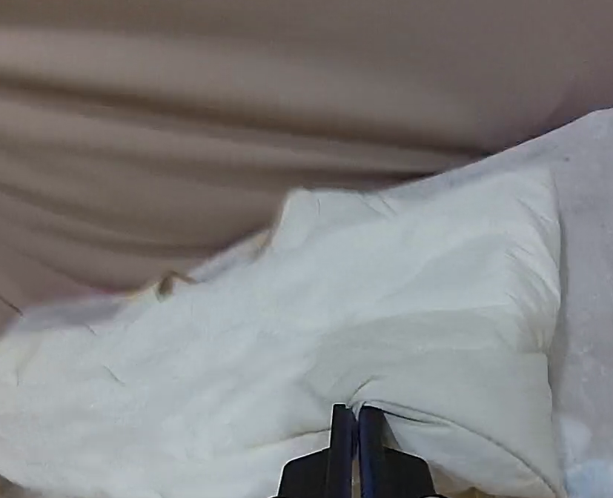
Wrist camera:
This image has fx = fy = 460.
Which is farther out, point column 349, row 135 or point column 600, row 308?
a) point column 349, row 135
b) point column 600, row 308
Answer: a)
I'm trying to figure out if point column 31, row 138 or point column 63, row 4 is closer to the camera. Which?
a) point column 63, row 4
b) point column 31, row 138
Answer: a)
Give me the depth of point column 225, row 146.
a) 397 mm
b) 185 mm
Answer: a)
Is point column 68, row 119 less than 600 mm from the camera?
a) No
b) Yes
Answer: b)
